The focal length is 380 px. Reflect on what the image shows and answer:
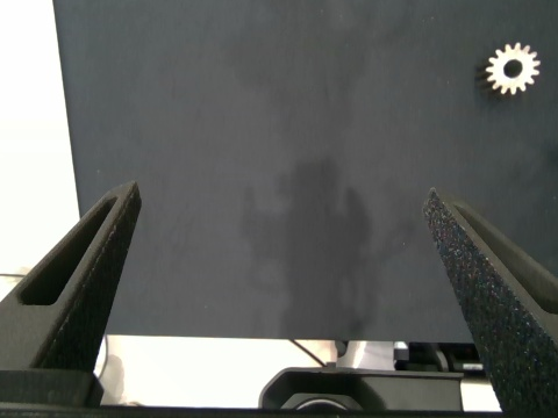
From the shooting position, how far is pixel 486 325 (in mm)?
97

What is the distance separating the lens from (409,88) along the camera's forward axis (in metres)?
0.375

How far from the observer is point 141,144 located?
40.2 cm

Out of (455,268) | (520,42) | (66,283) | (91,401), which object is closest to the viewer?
(91,401)

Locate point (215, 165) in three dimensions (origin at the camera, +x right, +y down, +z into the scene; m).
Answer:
(-0.068, -0.047, 0.400)

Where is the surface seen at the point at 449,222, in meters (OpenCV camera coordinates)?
(0.050, 0.004, 0.114)

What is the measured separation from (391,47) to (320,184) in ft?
0.486

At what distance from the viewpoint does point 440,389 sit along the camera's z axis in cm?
40.2

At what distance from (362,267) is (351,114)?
0.158m

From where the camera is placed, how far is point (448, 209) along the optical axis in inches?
4.53

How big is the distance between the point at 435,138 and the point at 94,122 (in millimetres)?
358

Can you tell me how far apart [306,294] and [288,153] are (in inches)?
5.99

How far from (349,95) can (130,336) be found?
0.361 meters

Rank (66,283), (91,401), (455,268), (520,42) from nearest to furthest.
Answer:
(91,401), (66,283), (455,268), (520,42)

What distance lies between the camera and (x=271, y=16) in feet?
1.230

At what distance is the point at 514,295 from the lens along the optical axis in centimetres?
8.6

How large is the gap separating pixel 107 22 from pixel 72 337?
1.346 ft

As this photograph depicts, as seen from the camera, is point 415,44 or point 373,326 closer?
point 415,44

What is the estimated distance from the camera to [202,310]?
42.3 centimetres

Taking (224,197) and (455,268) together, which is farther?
(224,197)

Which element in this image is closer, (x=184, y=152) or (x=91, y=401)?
(x=91, y=401)

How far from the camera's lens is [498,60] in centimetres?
34.3

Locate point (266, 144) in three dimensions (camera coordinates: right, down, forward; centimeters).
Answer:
(-1.3, -6.7, 39.3)
